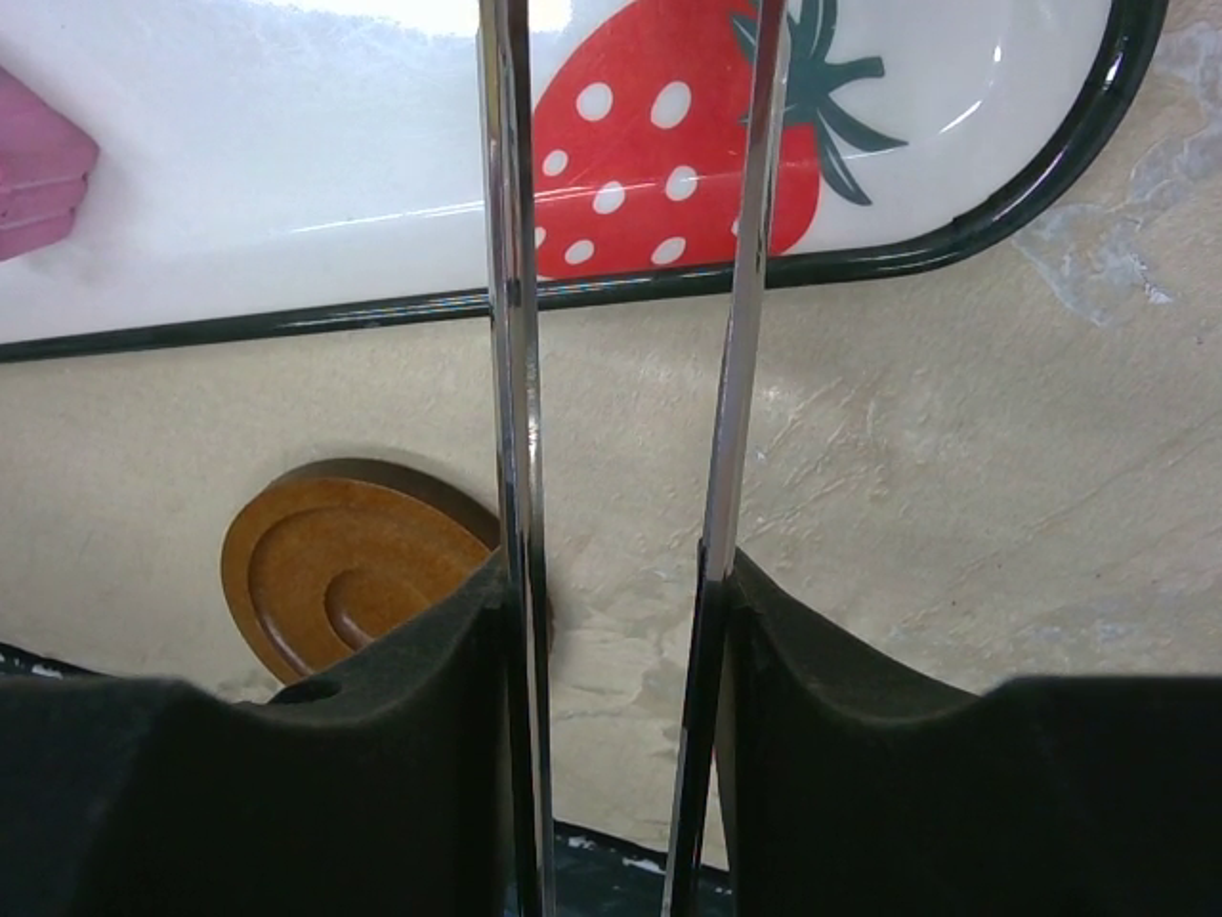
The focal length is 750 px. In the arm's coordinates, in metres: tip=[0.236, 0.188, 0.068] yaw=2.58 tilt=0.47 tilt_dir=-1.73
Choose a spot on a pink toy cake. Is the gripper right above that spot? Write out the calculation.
Pink toy cake: pixel (48, 153)
Spot straight below the gripper: (661, 431)
Error right in the picture: about -0.143 m
Error up in the picture: about 0.070 m
Picture right, in the arm's axes = (cos(yaw), sin(yaw)) = (cos(2.58), sin(2.58)) = (-0.846, 0.533)
Picture up, in the arm's axes = (-sin(yaw), cos(yaw)) = (-0.533, -0.846)
Move = error right * picture right + error up * picture up = -0.143 * (-0.846, 0.533) + 0.070 * (-0.533, -0.846) = (0.084, -0.135) m
New position = tip + move = (0.236, 0.188) + (0.084, -0.135) = (0.320, 0.053) m
Length of the move = sqrt(0.084^2 + (-0.135)^2) = 0.159 m
Lined up (within 0.02 m)? 0.159 >= 0.02, so no
